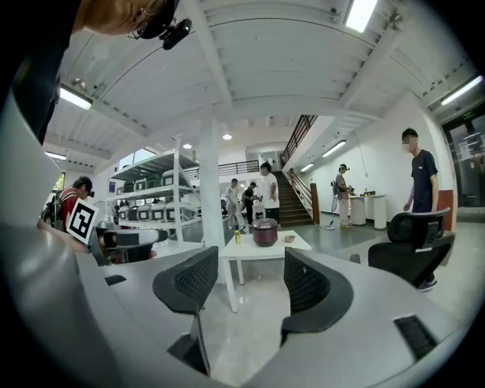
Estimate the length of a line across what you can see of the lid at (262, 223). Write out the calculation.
Real span: about 23.2 cm
Endpoints: (252, 223), (276, 223)
Span in pixels = 276 - 252 = 24 px
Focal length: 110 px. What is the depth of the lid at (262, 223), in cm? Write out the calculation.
Distance = focal length * real span / span in pixels = 110 * 23.2 / 24 = 106.3 cm
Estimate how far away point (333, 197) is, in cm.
251.9
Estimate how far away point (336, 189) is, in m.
2.44
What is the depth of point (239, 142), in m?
7.84
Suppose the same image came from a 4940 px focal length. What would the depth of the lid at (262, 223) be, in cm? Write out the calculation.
Distance = focal length * real span / span in pixels = 4940 * 23.2 / 24 = 4775.3 cm
